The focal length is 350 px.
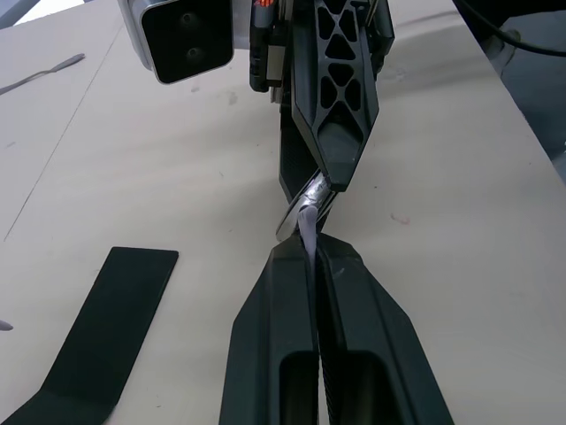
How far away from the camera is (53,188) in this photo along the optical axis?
341 millimetres

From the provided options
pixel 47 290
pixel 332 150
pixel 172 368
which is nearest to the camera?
pixel 332 150

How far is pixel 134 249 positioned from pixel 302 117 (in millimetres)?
193

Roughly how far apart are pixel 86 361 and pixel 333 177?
0.198 meters

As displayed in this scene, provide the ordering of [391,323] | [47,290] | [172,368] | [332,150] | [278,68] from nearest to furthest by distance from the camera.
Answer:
1. [391,323]
2. [332,150]
3. [278,68]
4. [172,368]
5. [47,290]

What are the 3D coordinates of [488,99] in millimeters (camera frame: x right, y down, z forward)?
(156, -82, 252)

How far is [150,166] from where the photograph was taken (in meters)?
0.315

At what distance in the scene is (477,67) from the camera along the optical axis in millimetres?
275

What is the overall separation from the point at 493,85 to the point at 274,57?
20.2 cm

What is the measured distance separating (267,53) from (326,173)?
7.1 cm

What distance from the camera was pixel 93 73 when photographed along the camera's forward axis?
1.572 ft

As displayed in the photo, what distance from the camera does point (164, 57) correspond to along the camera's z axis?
6.00 inches

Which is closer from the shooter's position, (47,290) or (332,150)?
(332,150)

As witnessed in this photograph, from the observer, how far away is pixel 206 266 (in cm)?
23.2

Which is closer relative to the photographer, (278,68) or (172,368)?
(278,68)

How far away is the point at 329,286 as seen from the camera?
0.071m

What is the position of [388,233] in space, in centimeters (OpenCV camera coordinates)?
(6.6, 1.3, 20.7)

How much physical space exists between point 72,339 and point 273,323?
0.219 m

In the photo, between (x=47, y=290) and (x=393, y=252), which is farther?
(x=47, y=290)

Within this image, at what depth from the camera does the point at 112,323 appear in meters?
0.222

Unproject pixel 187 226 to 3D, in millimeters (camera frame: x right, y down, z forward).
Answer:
(-68, 11, 259)

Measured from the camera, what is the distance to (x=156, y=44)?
146 mm

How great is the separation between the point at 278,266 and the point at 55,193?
0.340 metres
